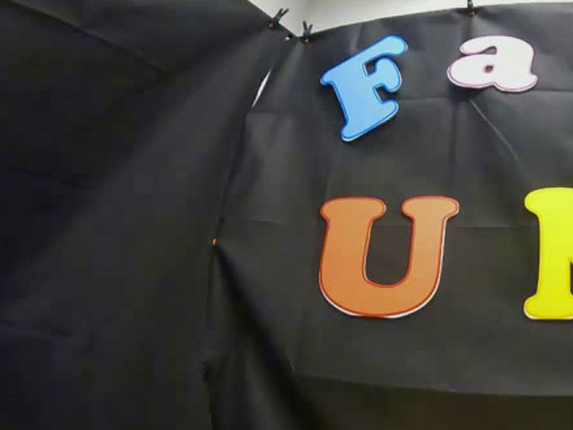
So how far away from us is the spot at pixel <509, 160> in this picture? -> 30.8 inches
Distance from camera to the spot at pixel <371, 357>: does it exceed 50 inches? True or false? -> false
closest to cam between the spot at pixel <565, 257> and the spot at pixel <439, 26>? -> the spot at pixel <565, 257>
Please verify whether the lens is less than 12 inches from the spot at pixel <537, 239>. True or false? -> false
Along the viewing direction, how far away is the spot at pixel <353, 338>? -> 32.0 inches
What's the depth of the spot at pixel <499, 374> in this frame? -> 25.7 inches
need distance the spot at pixel <371, 357> to the spot at pixel <565, 257> -> 18.0 inches
